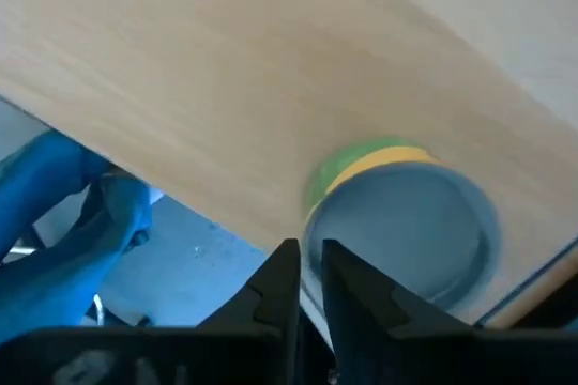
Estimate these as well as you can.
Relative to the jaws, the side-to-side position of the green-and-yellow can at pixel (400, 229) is 4 cm right.
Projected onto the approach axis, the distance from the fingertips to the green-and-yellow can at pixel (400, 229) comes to 3 cm.
